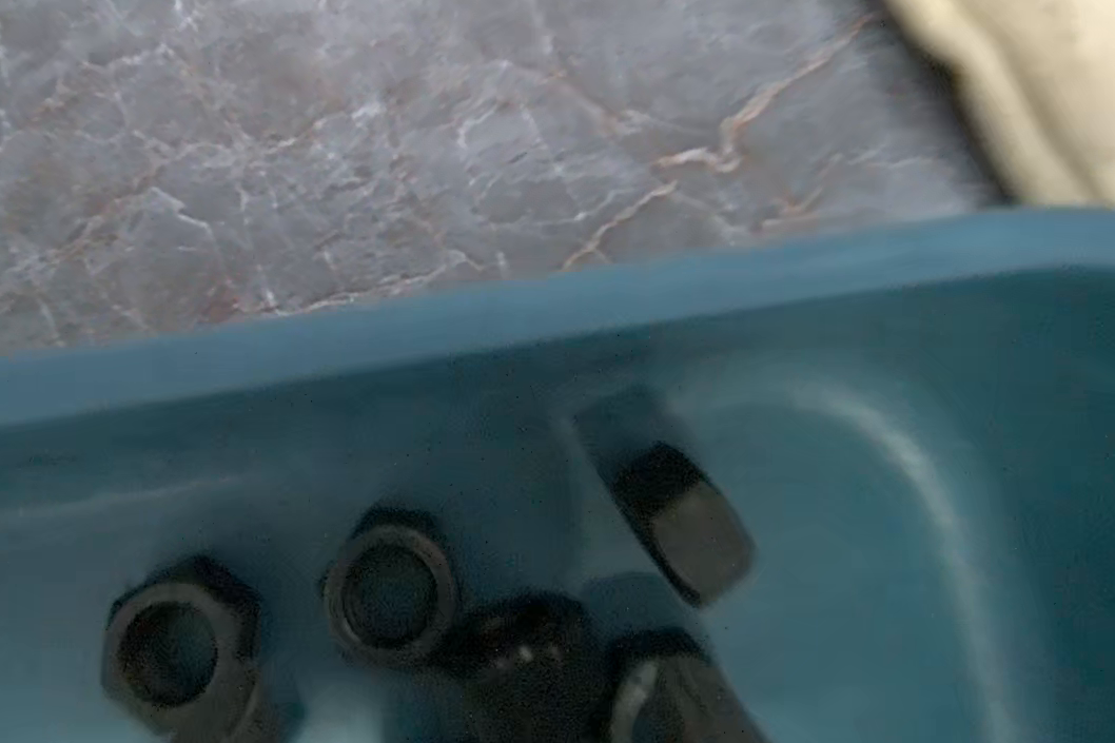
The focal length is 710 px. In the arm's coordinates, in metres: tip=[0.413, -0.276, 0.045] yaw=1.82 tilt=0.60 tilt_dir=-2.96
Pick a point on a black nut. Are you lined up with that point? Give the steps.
Black nut: pixel (183, 624)
Where the gripper would land if lowered vertically: (452, 666)
Gap right in the image ≈ -0.044 m
Gap up in the image ≈ 0.003 m
Image right, in the arm's axes = (cos(yaw), sin(yaw)) = (cos(1.82), sin(1.82)) = (-0.247, 0.969)
Image up, in the arm's axes = (-sin(yaw), cos(yaw)) = (-0.969, -0.247)
Move = gap right · image right + gap up · image up = -0.044 · (-0.247, 0.969) + 0.003 · (-0.969, -0.247) = (0.008, -0.043) m
New position = tip + move = (0.413, -0.276) + (0.008, -0.043) = (0.421, -0.319) m
Distance to move = √(0.008² + (-0.043)²) = 0.044 m
Lined up (within 0.02 m)? 0.044 ≥ 0.02, so no
